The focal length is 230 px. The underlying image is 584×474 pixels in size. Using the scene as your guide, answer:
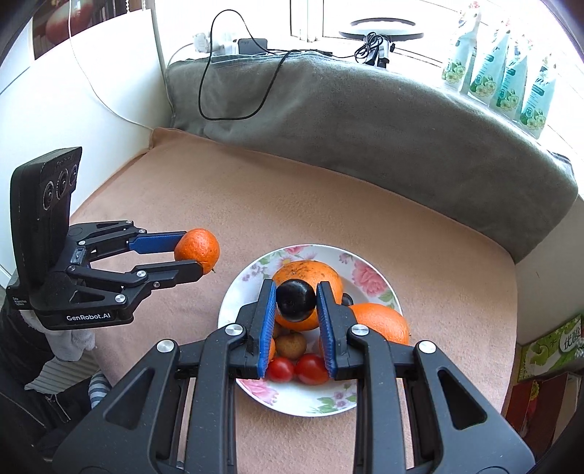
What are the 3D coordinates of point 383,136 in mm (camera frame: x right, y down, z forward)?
(120, -125, 266)

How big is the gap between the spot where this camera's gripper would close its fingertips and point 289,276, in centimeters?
6.7

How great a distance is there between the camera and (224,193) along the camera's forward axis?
0.353 meters

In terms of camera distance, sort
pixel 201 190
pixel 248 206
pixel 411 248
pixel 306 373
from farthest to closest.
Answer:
pixel 201 190
pixel 248 206
pixel 411 248
pixel 306 373

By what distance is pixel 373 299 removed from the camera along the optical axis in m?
0.218

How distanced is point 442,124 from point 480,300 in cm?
23.6

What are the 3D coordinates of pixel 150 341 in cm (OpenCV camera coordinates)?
(-16.6, 13.0, 19.8)

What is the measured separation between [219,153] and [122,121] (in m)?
0.276

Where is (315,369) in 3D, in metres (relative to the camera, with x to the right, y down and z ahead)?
(0.019, 0.120, 0.167)

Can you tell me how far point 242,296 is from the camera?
22.0cm

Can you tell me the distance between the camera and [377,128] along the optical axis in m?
0.261

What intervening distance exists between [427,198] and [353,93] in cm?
18.8

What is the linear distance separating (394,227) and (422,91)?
190mm

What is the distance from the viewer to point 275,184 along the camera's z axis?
1.182 feet

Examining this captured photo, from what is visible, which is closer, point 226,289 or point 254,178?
point 226,289

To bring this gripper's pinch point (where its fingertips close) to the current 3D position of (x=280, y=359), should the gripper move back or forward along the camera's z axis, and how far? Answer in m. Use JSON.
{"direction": "forward", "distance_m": 0.042}

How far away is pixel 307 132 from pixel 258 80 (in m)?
0.118

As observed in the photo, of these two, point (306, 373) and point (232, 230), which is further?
point (232, 230)

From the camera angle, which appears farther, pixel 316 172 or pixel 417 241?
pixel 316 172

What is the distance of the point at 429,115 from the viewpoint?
0.694 ft

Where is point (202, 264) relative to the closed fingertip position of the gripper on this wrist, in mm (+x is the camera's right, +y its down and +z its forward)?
(-72, -10, 34)

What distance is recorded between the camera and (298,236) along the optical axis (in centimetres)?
29.8

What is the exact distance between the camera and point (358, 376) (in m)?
0.062

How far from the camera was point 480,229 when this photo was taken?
0.268m

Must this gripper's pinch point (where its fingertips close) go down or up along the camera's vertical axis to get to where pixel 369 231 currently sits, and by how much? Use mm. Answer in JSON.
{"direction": "up", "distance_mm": 35}

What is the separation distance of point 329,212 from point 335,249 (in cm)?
8.7

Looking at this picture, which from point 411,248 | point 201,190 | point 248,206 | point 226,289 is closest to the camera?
point 226,289
